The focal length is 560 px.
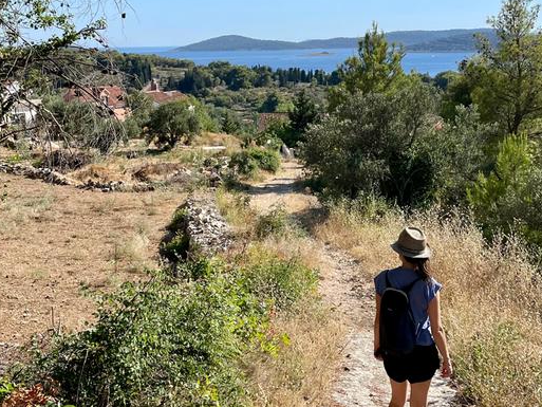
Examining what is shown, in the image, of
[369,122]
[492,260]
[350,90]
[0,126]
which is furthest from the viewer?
[350,90]

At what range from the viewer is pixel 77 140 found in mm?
5177

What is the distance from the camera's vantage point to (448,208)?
15299 millimetres

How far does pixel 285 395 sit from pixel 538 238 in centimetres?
785

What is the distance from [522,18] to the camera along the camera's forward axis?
20.8 metres

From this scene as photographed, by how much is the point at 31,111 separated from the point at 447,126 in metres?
14.2

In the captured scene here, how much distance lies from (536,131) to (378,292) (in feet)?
66.0

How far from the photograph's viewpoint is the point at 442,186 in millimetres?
16241

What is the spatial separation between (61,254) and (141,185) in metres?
8.91

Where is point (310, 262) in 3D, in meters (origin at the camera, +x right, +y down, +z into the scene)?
(0.70, 1.06, 10.07)

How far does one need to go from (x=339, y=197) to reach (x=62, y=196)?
400 inches

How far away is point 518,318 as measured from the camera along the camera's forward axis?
20.7 ft

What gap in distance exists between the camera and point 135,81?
5.02 metres

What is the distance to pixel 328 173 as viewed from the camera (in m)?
16.2

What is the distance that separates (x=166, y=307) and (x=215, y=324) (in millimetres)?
402

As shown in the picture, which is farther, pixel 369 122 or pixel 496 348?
pixel 369 122

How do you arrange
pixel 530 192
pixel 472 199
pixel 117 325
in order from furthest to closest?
1. pixel 472 199
2. pixel 530 192
3. pixel 117 325

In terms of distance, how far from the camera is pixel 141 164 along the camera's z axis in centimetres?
2614

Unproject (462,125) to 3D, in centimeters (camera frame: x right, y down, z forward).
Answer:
(575, -235, 1673)

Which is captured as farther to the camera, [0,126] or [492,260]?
[492,260]

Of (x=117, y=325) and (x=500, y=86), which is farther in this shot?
(x=500, y=86)

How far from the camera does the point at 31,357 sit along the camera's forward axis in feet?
14.4

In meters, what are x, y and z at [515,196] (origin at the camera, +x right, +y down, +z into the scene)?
(4.74, -0.14, 10.77)
